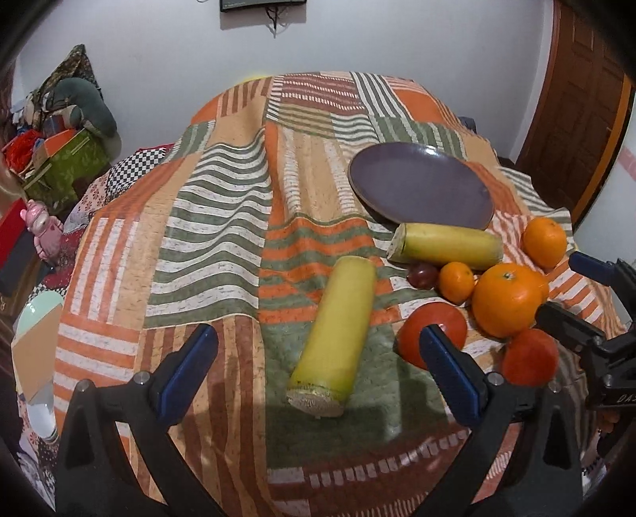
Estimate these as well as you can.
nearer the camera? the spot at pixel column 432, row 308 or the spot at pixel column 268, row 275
spot at pixel column 432, row 308
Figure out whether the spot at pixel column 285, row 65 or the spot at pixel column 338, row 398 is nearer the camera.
spot at pixel column 338, row 398
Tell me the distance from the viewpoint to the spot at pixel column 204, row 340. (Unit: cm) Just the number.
9
